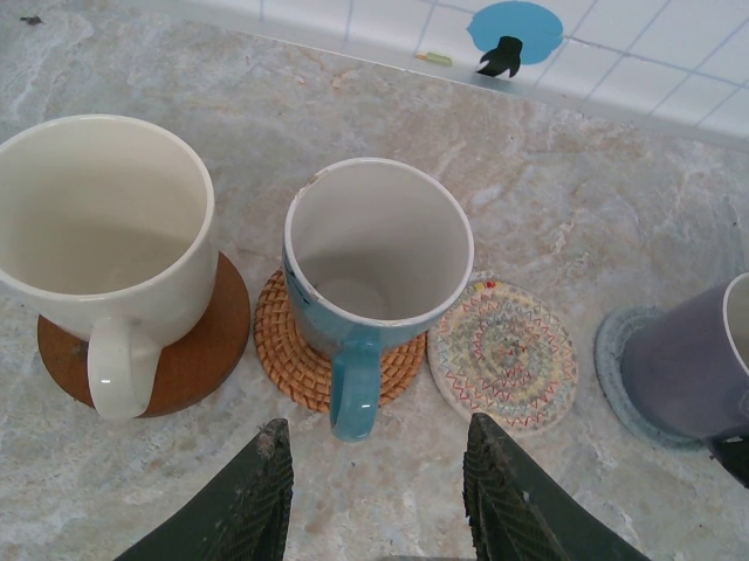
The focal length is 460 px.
If I drag the blue cup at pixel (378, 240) straight toward the white mug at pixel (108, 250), which way does it move in the image, left or right? Answer: left
Measuring how far the white mug is from the blue cup, with the tape's end hooked on the blue cup, which way does the tape run across the photo: left or right? Answer: left
If only the right half of the picture were kept, would the part of the brown coaster at pixel (196, 365) be cropped out? Answer: yes
